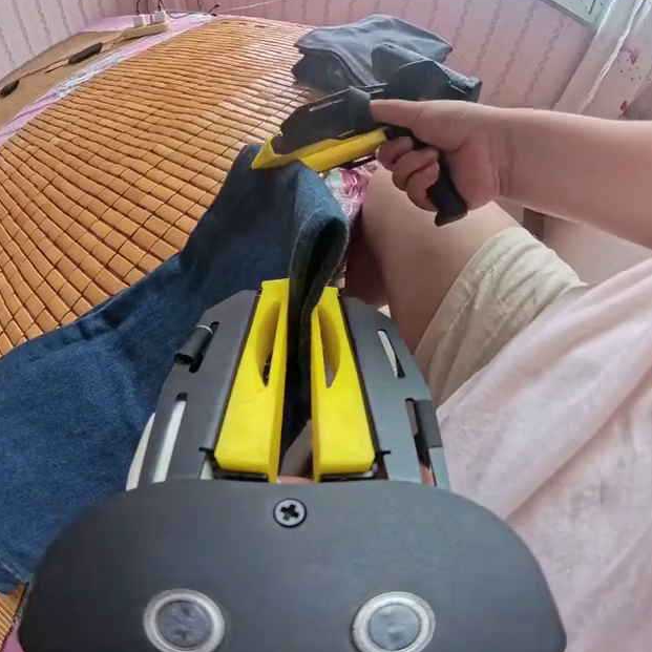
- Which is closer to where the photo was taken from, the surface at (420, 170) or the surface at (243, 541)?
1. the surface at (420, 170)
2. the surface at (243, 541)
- 2.
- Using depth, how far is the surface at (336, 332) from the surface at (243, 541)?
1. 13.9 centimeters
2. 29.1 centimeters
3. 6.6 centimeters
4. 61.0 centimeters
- 3.
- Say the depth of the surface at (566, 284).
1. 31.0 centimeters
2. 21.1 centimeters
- 2.
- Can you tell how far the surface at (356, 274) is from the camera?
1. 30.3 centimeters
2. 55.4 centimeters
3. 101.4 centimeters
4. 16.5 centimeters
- 2.
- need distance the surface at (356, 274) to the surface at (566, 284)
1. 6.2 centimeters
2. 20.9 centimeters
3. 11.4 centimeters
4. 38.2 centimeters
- 4.
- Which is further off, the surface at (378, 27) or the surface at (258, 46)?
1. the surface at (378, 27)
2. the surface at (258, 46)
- 2.
